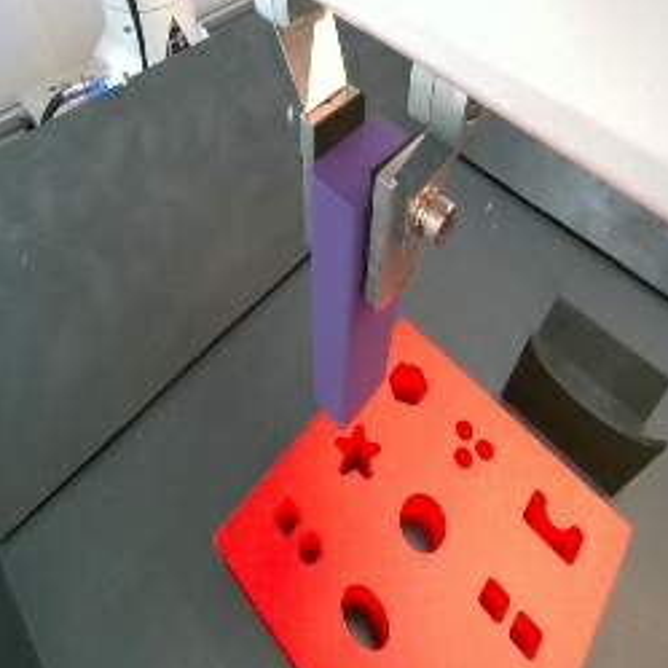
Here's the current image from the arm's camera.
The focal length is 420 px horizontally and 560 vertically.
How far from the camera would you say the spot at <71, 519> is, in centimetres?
36.3 centimetres.
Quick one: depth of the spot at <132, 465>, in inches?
15.3 inches from the camera.
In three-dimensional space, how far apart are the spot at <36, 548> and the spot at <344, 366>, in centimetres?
Straight line: 34.0 centimetres.
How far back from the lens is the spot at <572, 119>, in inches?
Somewhere near 2.6 inches.
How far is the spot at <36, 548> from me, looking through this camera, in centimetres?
It's about 35.1 centimetres away.
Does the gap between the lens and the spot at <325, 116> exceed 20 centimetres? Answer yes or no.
no
